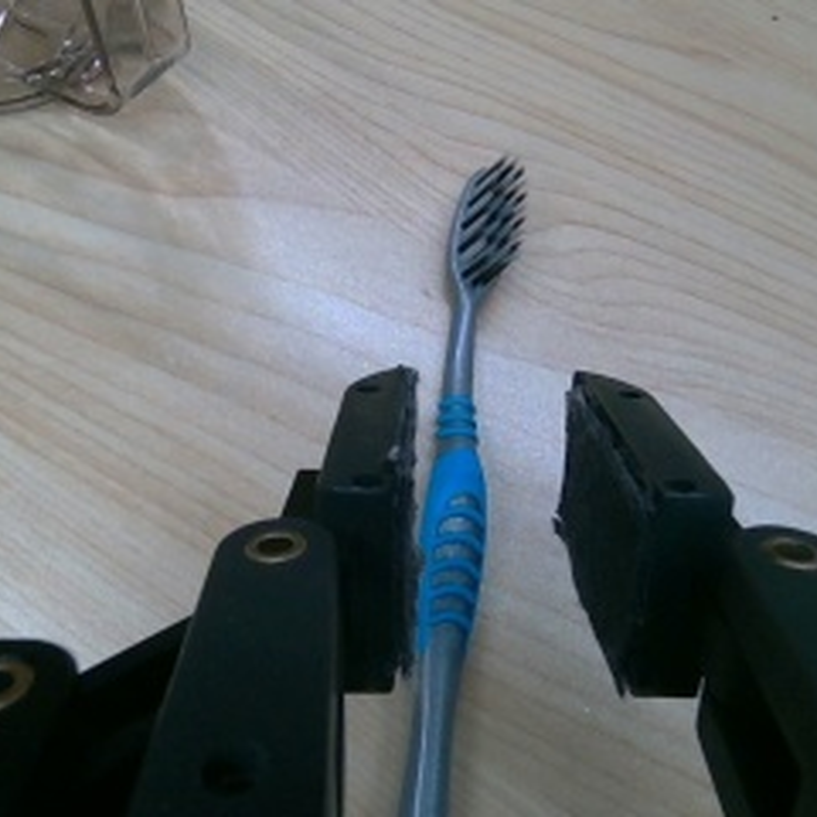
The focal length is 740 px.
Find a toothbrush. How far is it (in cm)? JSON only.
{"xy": [488, 205], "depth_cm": 16.8}
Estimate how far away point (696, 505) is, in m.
0.074
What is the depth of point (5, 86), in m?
0.169
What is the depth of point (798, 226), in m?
0.182
